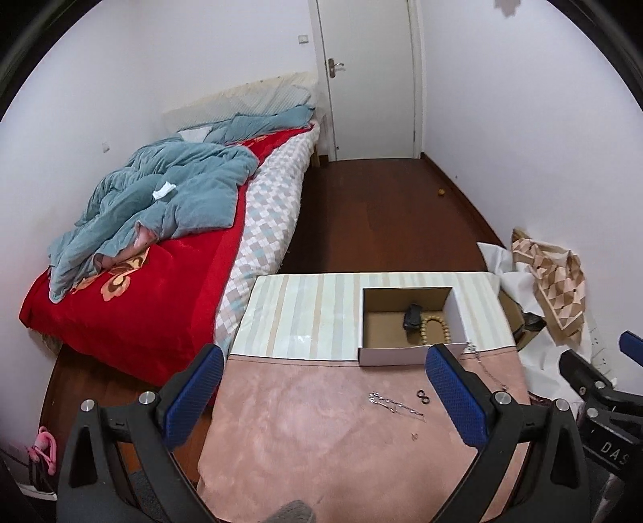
### How much more remote from the camera is the point at 470,95 than the point at 280,216? Measure in centimetres. Leave out the unit.
27.1

### I want to know how far the point at 197,270 is from the camera. Measure in centimetres. Leave out the unit.
53.0

### how much further is the point at 388,99 than the point at 463,145 from the cam
Measure in centimetres. Leave out the unit.
45.1

### What's the z-distance of the point at 332,143 from the camera? Measure in centimetres. Leave out the unit.
214.0

